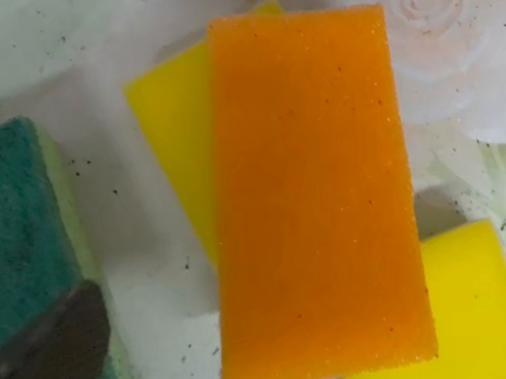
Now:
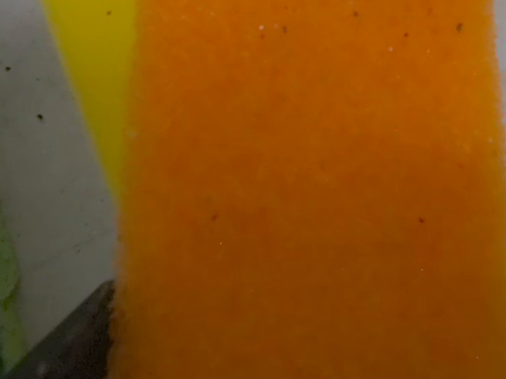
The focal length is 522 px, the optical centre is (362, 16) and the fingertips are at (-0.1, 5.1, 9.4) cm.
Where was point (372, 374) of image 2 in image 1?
[356, 283]
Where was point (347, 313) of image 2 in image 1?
[340, 253]
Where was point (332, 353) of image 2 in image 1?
[335, 275]
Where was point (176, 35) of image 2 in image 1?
[235, 121]
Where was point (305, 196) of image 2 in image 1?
[313, 197]
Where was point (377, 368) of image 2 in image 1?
[358, 279]
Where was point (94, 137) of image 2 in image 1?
[173, 190]
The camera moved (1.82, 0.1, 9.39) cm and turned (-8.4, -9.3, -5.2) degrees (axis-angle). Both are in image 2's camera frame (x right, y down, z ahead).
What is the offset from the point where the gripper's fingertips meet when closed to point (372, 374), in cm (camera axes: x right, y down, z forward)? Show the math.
Match in image 1: (356, 283)
Lens distortion: small
Without the rotation = (356, 283) rotated by (8.4, 9.3, 5.2) degrees = (419, 196)
Disparity in y = 196 − 374 = -178 px
Pixels from centre = 196 − 16 = 180 px
Depth = (focal length × move down − pixels from centre × move ahead) ÷ disparity = (522 × 0.1 − 180 × 9.39) ÷ (-178) = (52.2 − 1690.2) ÷ (-178) = -1638 ÷ (-178) = 9.2 cm
Right of the camera ≈ 0.2 cm
Down from the camera ≈ 5.9 cm
Offset = (right, down, depth) − fingertips = (0.2, 5.9, 9.2) − (-0.1, 5.1, 9.4) = (0.3, 0.8, -0.2) cm
Would the fingertips close on that exact spot? yes
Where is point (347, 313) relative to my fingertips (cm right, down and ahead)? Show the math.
Match in image 1: (340, 253)
Lens distortion: small
Without the rotation = (340, 253) rotated by (8.4, 9.3, 5.2) degrees = (407, 167)
Disparity in y = 167 − 313 = -146 px
Pixels from centre = 167 − 16 = 151 px
Depth = (focal length × move down − pixels from centre × move ahead) ÷ disparity = (522 × 0.1 − 151 × 9.39) ÷ (-146) = (52.2 − 1417.89) ÷ (-146) = -1365.69 ÷ (-146) = 9.4 cm
Right of the camera ≈ -0.3 cm
Down from the camera ≈ 5.0 cm
Offset = (right, down, depth) − fingertips = (-0.3, 5.0, 9.4) − (-0.1, 5.1, 9.4) = (-0.2, -0.1, 0.0) cm
Would the fingertips close on that exact spot? yes
